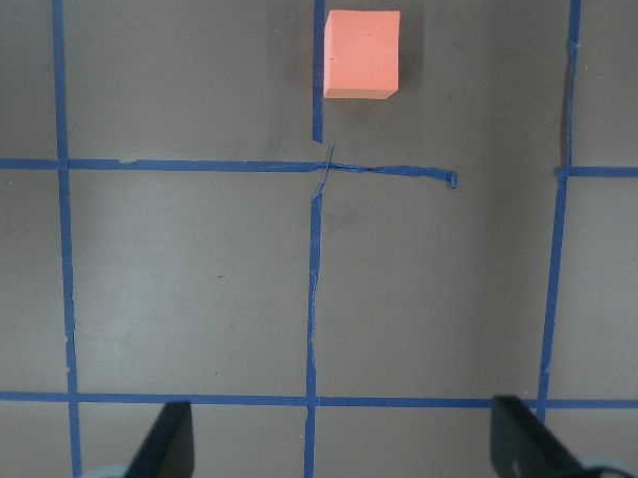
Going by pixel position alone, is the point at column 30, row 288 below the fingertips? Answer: No.
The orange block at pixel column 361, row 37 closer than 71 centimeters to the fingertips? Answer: Yes.
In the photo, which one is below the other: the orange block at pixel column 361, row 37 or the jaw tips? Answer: The jaw tips.
